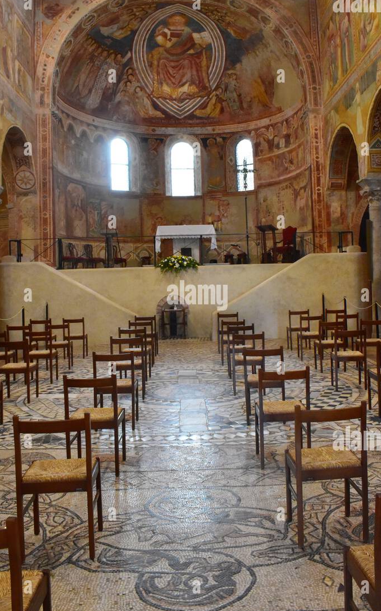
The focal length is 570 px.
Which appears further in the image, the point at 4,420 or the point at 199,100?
the point at 199,100

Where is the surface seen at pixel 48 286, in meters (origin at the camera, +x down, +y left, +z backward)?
(-0.58, 4.25, -17.15)

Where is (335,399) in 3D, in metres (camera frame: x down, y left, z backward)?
(1.49, -2.30, -8.99)

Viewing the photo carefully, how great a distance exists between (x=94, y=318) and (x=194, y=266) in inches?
143

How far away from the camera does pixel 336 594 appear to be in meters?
3.42

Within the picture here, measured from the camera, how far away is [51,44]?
68.7ft

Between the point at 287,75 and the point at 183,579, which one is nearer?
the point at 183,579

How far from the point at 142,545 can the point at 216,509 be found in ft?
2.81

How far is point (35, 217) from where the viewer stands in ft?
68.0

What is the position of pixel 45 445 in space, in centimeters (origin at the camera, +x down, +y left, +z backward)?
(173, 179, -699)

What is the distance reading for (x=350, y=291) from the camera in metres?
18.0

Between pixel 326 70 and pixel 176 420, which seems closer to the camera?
pixel 176 420

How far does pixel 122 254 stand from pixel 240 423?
19.5 meters

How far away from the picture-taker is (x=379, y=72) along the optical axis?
48.9 feet

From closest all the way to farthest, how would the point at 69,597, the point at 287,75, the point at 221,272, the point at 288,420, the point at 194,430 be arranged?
the point at 69,597 → the point at 288,420 → the point at 194,430 → the point at 221,272 → the point at 287,75

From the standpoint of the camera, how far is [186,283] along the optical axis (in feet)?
60.3

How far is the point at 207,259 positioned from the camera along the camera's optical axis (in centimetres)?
2622

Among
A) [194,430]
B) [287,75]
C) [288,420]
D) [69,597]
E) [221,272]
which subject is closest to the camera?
[69,597]

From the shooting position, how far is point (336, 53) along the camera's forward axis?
62.9ft

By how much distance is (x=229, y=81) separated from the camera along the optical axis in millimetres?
26537

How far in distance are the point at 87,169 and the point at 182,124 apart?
18.1ft

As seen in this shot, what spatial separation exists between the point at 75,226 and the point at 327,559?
21.8m

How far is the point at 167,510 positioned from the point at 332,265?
14090 millimetres
